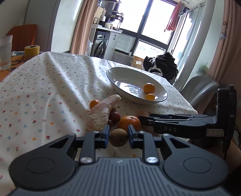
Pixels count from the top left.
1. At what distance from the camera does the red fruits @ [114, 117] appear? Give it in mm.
212
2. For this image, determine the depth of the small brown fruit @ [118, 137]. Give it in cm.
13
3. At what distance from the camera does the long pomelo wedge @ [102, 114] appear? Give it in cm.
19
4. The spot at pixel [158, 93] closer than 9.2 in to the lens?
No
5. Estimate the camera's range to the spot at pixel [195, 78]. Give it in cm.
108
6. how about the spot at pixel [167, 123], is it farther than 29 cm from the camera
No
